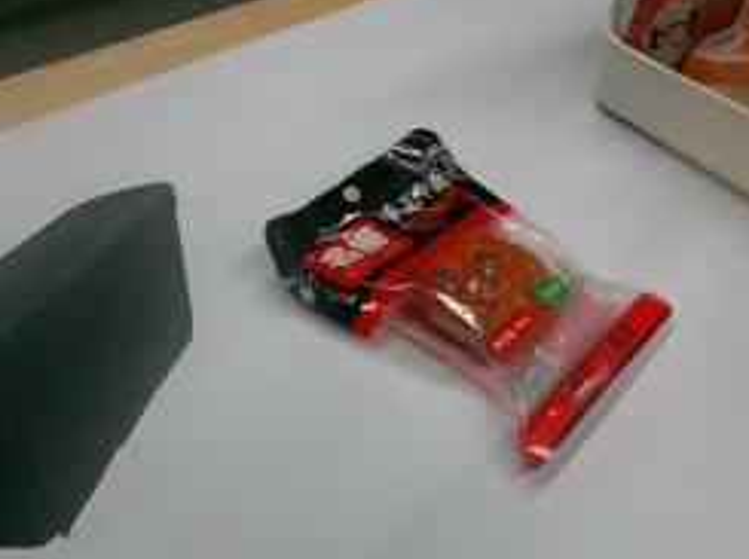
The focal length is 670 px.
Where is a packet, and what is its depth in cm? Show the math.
Location: (411, 255)
Endpoints: (334, 190), (604, 391)
Apparent size = sqrt((604 - 334)^2 + (391 - 190)^2) = 337 px
True size: about 15.2 cm
Distance = focal length * true size / apparent size = 670 * 15.2 / 337 = 30.2 cm
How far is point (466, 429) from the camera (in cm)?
25.2
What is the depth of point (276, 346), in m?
0.27
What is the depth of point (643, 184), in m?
0.37
